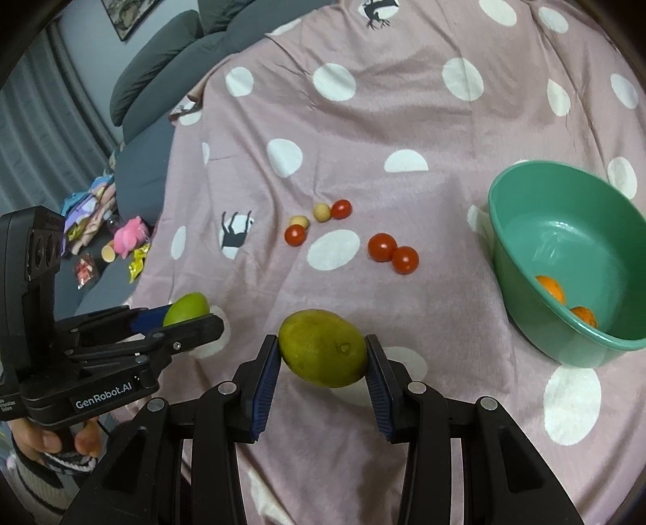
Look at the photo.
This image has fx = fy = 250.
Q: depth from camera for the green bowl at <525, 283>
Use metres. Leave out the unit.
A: 0.113
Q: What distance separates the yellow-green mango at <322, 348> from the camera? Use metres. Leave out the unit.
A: 0.102
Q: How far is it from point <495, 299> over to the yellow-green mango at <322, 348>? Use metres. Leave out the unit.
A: 0.138
